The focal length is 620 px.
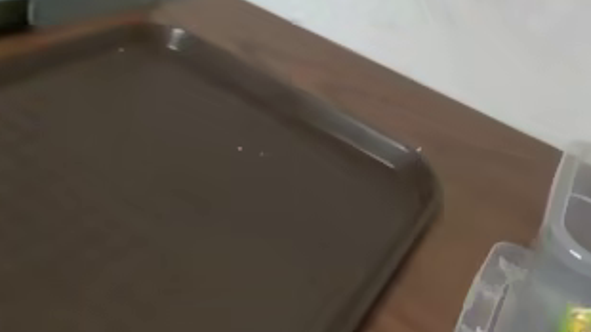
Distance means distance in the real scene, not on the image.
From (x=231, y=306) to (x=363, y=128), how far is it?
0.215 meters

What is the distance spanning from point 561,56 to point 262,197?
1.066 feet

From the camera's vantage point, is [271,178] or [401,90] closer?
[271,178]

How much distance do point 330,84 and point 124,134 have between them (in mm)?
217

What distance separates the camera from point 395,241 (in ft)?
1.308

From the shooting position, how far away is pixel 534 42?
0.559 m

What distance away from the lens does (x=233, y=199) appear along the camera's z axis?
1.278ft

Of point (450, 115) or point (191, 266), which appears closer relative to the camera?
point (191, 266)

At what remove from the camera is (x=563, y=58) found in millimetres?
553

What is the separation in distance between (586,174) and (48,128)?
1.076 feet

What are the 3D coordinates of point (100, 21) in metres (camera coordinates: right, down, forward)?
(-0.173, -0.128, 0.537)

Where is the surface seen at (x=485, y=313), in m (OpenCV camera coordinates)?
(0.108, 0.084, 0.360)

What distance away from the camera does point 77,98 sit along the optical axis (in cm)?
43.1

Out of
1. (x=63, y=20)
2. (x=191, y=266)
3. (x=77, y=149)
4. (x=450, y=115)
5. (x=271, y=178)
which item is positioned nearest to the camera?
(x=191, y=266)

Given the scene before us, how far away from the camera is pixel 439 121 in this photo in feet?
1.861

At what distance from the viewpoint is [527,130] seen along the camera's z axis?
59.3 centimetres

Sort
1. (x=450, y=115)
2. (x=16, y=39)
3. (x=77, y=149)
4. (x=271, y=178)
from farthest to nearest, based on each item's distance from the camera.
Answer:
(x=450, y=115) > (x=16, y=39) > (x=271, y=178) > (x=77, y=149)

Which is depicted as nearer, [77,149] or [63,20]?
[77,149]

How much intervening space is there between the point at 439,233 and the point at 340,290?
0.104 metres

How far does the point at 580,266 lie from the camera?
0.815 feet

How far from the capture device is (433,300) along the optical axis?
14.39 inches

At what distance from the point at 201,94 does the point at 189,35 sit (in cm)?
8.2

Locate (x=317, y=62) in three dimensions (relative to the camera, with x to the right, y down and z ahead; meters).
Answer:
(0.021, -0.101, 0.597)
